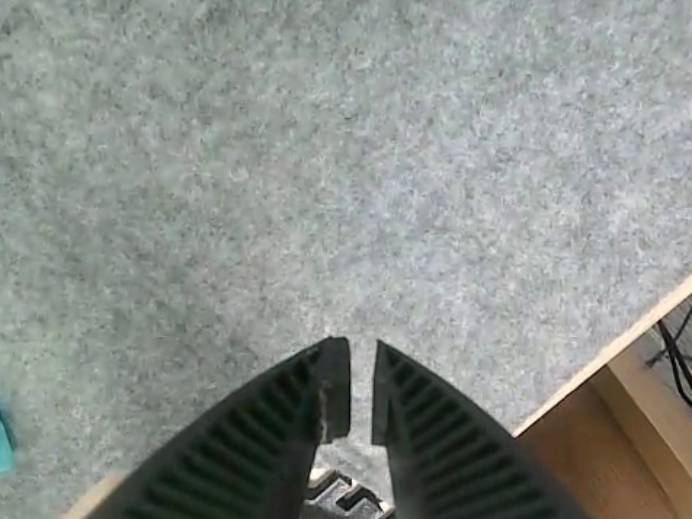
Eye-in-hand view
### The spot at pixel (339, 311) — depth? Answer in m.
0.231

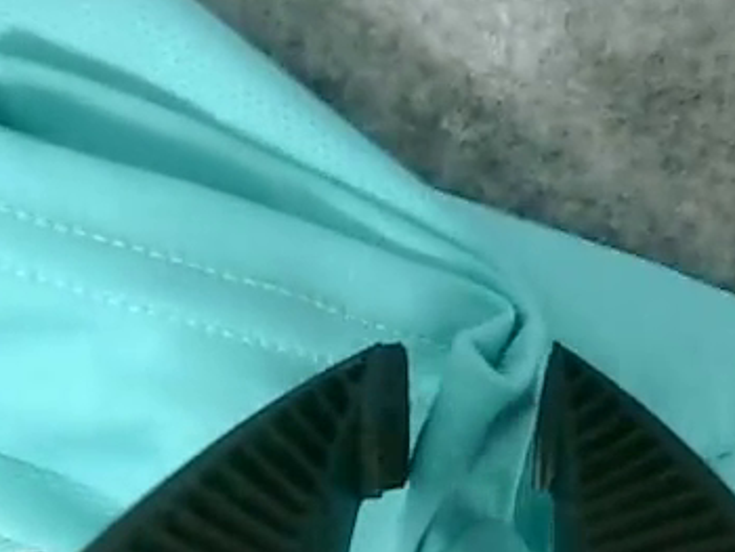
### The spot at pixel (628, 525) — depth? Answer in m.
0.095

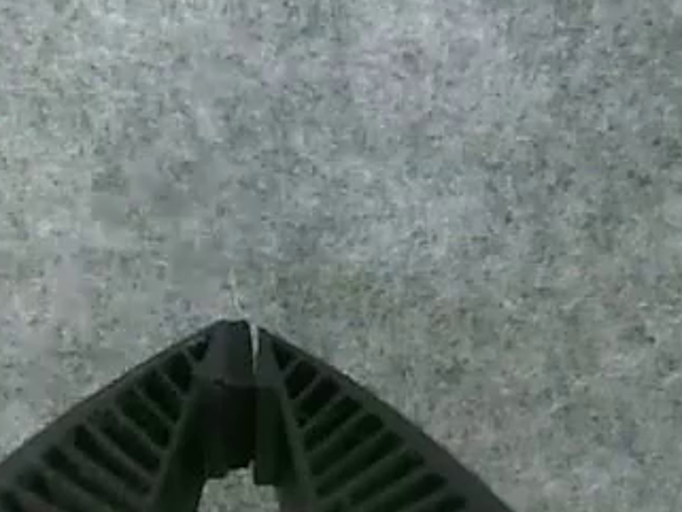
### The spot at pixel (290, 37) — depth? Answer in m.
0.151

